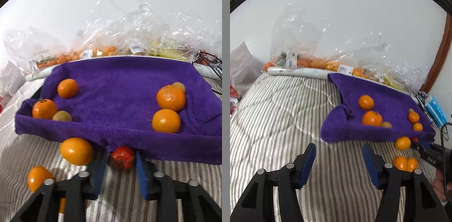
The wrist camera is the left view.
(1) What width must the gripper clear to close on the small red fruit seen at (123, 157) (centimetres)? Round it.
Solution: About 2 cm.
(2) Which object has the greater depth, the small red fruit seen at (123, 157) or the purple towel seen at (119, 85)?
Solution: The purple towel.
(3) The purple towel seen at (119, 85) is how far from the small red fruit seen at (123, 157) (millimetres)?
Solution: approx 151 mm
